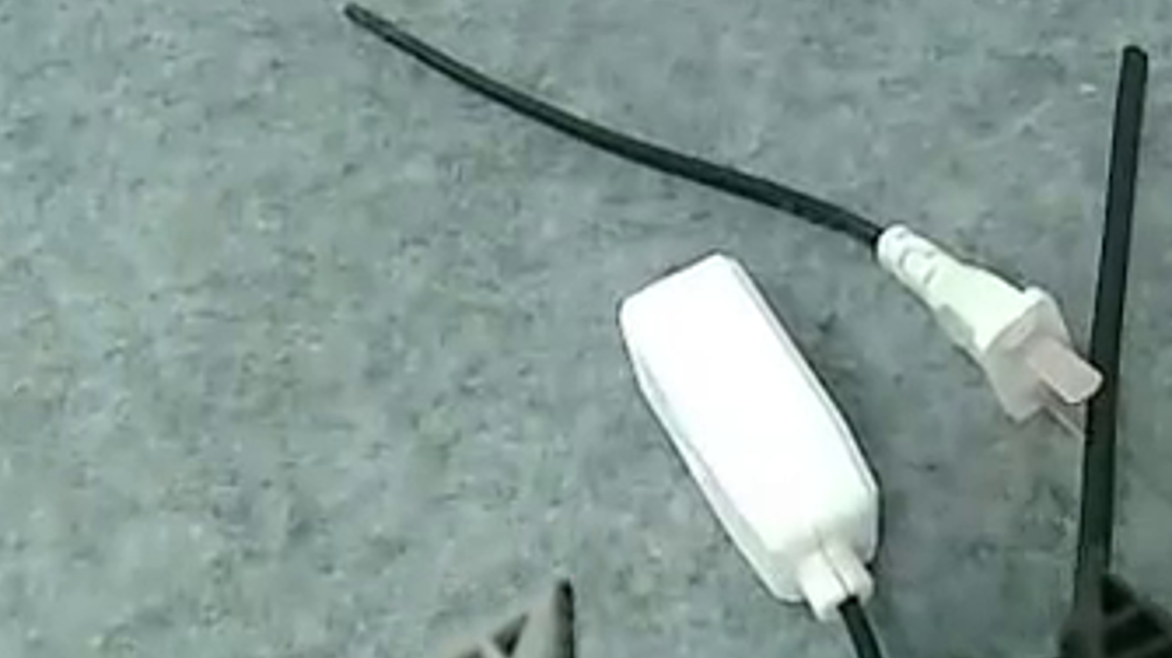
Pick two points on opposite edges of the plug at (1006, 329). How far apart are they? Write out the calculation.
Real size ≈ 3.9 cm
Edge pixels: (929, 238), (1079, 414)
Apparent size = √((1079 - 929)² + (414 - 238)²) = 231 px
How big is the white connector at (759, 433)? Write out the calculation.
Real size ≈ 5.8 cm
Edge pixels: (665, 279), (858, 595)
Apparent size = √((858 - 665)² + (595 - 279)²) = 370 px
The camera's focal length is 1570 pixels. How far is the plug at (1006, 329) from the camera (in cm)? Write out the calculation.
Depth = focal length × real size / apparent size = 1570 × 3.9 / 231 = 26.5 cm
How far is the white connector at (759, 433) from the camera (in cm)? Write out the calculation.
Depth = focal length × real size / apparent size = 1570 × 5.8 / 370 = 24.6 cm
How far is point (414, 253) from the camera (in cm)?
29.5
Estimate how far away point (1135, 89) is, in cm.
29.0
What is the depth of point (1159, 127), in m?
0.29
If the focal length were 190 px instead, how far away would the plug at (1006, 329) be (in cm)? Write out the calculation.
Depth = focal length × real size / apparent size = 190 × 3.9 / 231 = 3.2 cm
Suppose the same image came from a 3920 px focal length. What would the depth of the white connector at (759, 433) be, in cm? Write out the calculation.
Depth = focal length × real size / apparent size = 3920 × 5.8 / 370 = 61.4 cm
